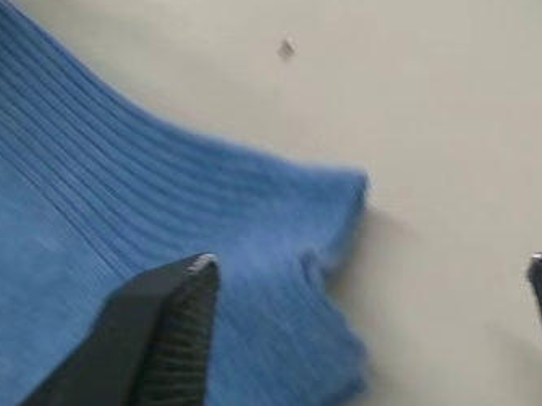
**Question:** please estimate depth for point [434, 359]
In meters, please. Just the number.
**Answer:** 0.127

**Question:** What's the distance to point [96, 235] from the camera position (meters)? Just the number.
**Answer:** 0.158

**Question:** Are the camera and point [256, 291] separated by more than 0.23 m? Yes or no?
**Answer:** no

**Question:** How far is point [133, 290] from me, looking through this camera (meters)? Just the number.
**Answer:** 0.082

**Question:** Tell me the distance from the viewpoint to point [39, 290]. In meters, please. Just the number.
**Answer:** 0.151

